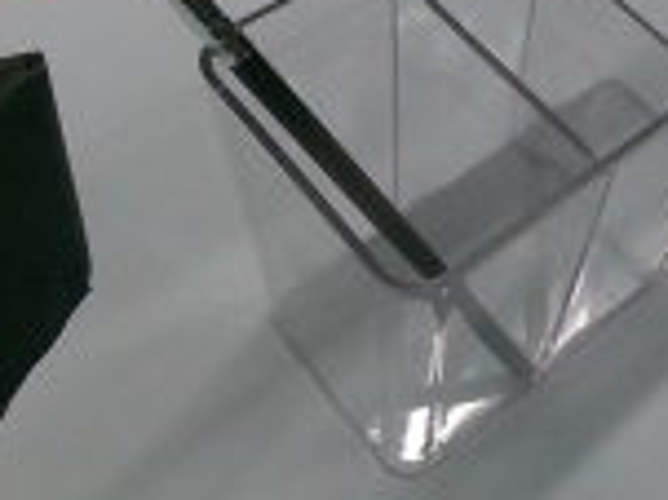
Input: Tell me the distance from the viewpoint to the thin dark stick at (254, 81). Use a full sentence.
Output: The thin dark stick at (254, 81) is at a depth of 17.0 cm.
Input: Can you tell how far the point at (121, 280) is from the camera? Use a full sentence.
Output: The estimated depth of the point at (121, 280) from the camera is 26.2 cm.
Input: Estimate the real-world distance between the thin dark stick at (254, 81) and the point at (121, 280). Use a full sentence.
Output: In the real scene, the thin dark stick at (254, 81) and the point at (121, 280) are separated by 10.7 cm, point to point.
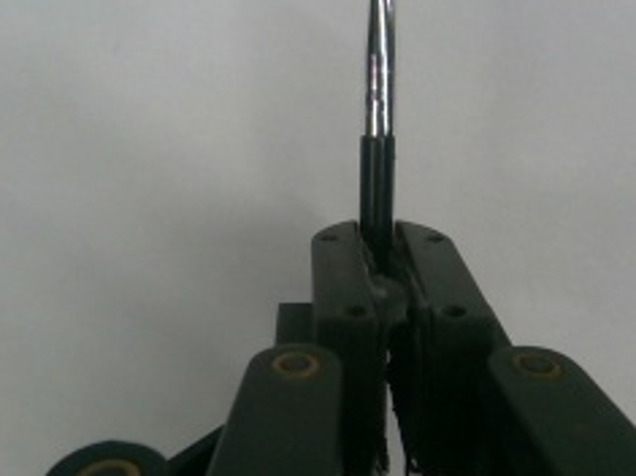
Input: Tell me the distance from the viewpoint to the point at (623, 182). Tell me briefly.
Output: The point at (623, 182) is at a depth of 13.9 cm.
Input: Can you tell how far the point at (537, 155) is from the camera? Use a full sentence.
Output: The estimated depth of the point at (537, 155) from the camera is 14.1 cm.
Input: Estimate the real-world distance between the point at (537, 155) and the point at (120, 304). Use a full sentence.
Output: In the real scene, the point at (537, 155) and the point at (120, 304) are separated by 11.0 cm, point to point.
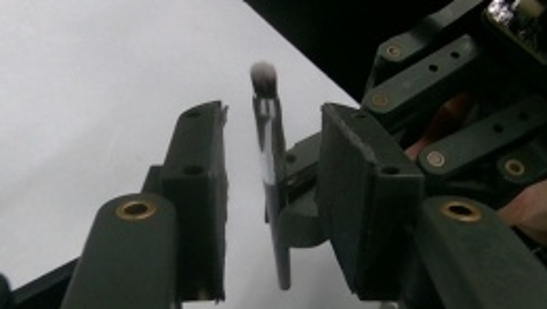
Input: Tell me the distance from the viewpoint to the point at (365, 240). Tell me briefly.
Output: The point at (365, 240) is at a depth of 8.7 cm.
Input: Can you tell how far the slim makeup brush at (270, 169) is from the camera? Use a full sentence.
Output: The estimated depth of the slim makeup brush at (270, 169) from the camera is 12.6 cm.
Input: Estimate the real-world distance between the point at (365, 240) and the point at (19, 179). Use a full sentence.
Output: In the real scene, the point at (365, 240) and the point at (19, 179) are separated by 18.7 cm, point to point.
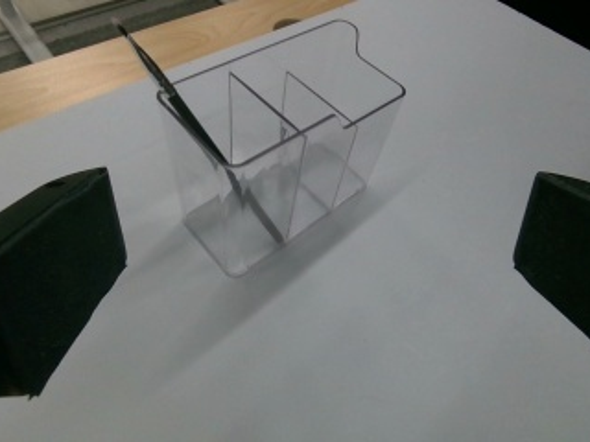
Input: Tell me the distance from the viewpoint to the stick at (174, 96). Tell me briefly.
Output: The stick at (174, 96) is at a depth of 18.7 cm.
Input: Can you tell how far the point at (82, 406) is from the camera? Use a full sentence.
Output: The estimated depth of the point at (82, 406) from the camera is 19.7 cm.
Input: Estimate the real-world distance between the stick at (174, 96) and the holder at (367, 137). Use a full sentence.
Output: In the real scene, the stick at (174, 96) and the holder at (367, 137) are separated by 11.0 cm, point to point.
